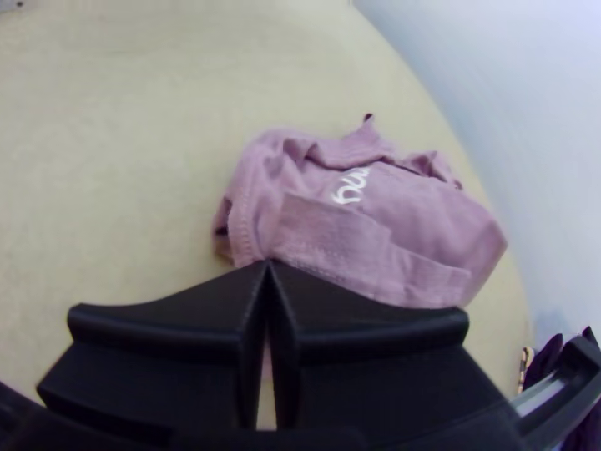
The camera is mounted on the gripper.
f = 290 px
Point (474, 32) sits 41.9 cm from the camera.
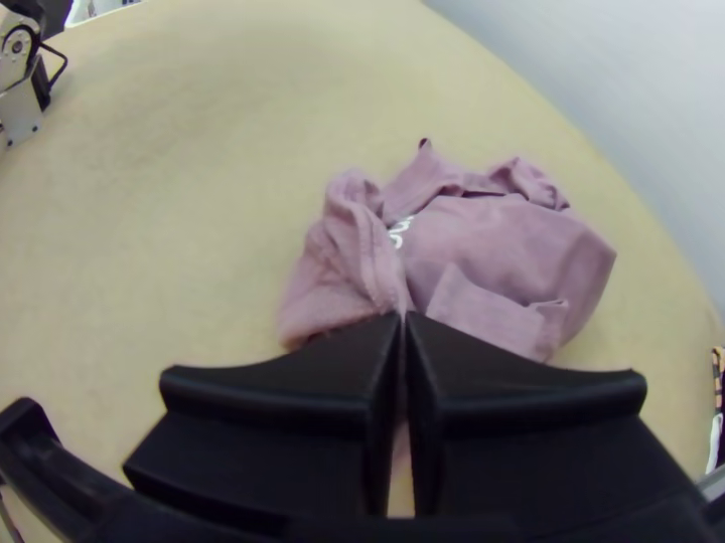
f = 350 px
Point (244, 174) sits 24.9 cm from the camera.
